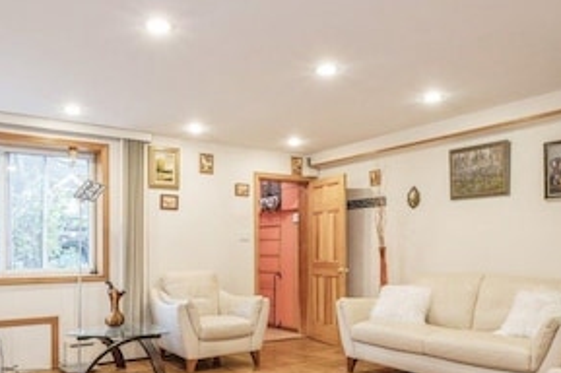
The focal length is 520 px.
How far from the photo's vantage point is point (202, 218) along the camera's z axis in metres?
5.64

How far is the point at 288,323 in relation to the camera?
21.9ft

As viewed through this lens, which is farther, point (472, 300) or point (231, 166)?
point (231, 166)

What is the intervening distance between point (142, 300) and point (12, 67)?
251 cm

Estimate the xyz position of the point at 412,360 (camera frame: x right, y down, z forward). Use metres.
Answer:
(1.04, 1.39, 3.98)

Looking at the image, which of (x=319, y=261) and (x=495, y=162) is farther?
(x=319, y=261)

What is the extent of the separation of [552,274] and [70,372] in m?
4.14

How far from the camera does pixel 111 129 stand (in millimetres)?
5088

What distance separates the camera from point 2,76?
3647mm

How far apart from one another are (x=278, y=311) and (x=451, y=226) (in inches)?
113

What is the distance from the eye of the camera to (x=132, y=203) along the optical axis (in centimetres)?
507

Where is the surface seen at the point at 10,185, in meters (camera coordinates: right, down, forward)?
(-2.50, 0.01, 4.72)

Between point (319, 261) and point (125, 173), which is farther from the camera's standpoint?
point (319, 261)

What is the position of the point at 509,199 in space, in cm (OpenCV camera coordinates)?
(196, 14, 454)

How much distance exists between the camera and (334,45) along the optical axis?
3192mm

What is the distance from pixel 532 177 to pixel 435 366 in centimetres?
178

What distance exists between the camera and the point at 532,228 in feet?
14.3

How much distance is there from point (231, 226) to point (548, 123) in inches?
128

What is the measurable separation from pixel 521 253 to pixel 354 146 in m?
2.26

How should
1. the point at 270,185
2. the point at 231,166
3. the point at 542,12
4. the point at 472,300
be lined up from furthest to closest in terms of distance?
1. the point at 270,185
2. the point at 231,166
3. the point at 472,300
4. the point at 542,12

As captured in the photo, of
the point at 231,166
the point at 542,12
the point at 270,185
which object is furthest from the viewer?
the point at 270,185

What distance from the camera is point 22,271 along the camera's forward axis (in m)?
4.62

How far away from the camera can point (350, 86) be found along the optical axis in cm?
398
